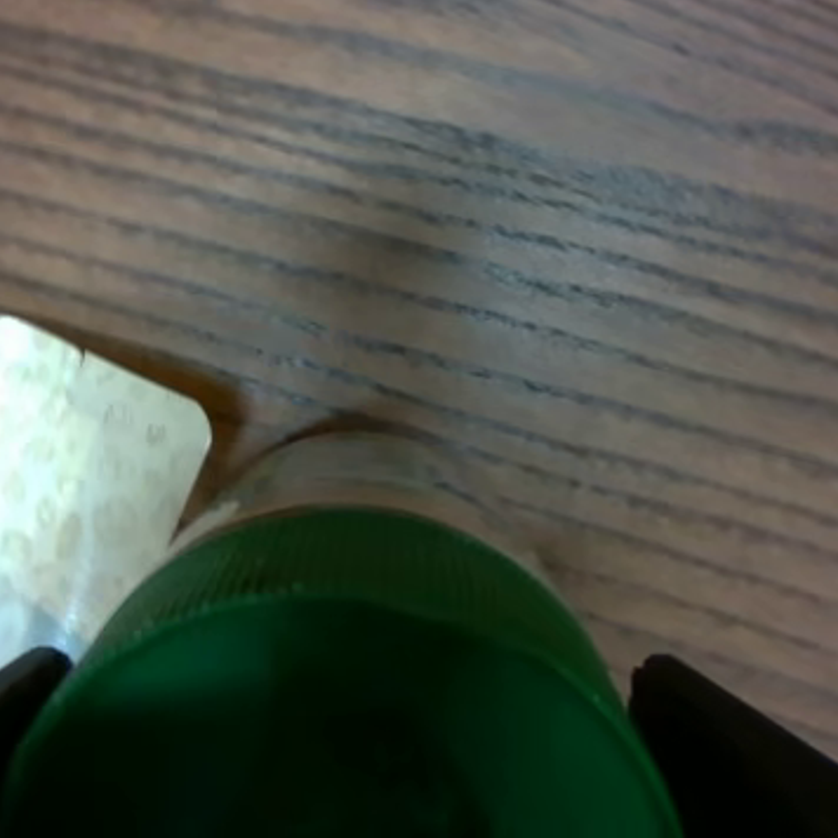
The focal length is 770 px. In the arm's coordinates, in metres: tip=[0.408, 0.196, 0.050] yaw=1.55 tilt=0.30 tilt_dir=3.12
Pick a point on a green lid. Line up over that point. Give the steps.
Green lid: pixel (337, 683)
Where the gripper would land: (361, 551)
Offset right in the image: about -0.002 m
Offset up in the image: about 0.016 m (measured parallel to the ground, though from here the point appears below the landing spot)
Image right, in the arm's axes = (cos(yaw), sin(yaw)) = (cos(1.55), sin(1.55)) = (0.021, 1.000)
Image up, in the arm's axes = (-sin(yaw), cos(yaw)) = (-1.000, 0.021)
Move = offset right * image right + offset up * image up = -0.002 * (0.021, 1.000) + 0.016 * (-1.000, 0.021) = (-0.016, -0.002) m
Target = tip + move = (0.408, 0.196) + (-0.016, -0.002) = (0.392, 0.194) m
Distance to move = sqrt((-0.016)^2 + (-0.002)^2) = 0.016 m
Already lined up (within 0.02 m)? 0.016 < 0.02, so yes
